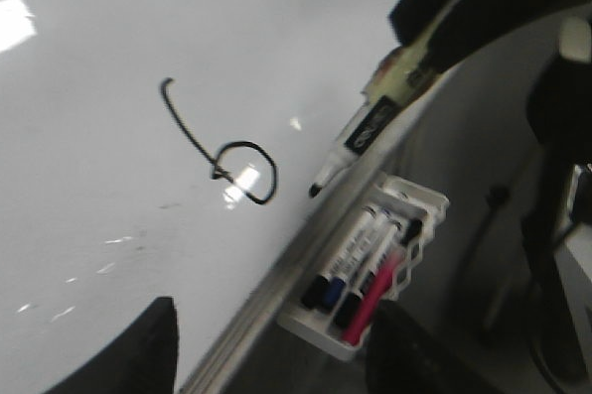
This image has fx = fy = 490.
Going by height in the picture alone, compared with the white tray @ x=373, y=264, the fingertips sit lower.
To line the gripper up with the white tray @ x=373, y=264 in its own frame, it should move 11 cm right and 17 cm down.
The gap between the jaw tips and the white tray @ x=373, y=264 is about 39 cm.
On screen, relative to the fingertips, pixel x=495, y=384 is lower.
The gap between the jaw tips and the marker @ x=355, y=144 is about 13 cm.
